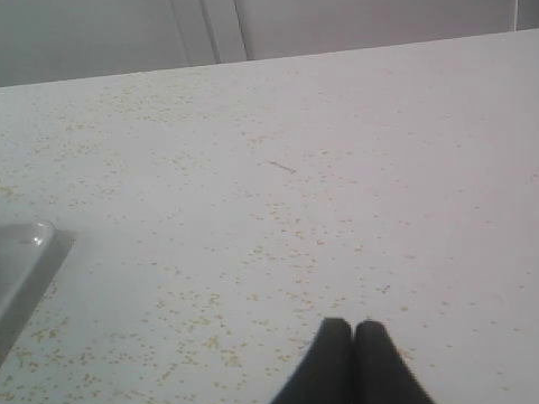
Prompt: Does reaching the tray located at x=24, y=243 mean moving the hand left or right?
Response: Left

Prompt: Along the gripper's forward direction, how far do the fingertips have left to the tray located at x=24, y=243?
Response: Approx. 11.3 inches

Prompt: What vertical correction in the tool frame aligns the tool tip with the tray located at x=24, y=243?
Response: Down by 3.7 inches

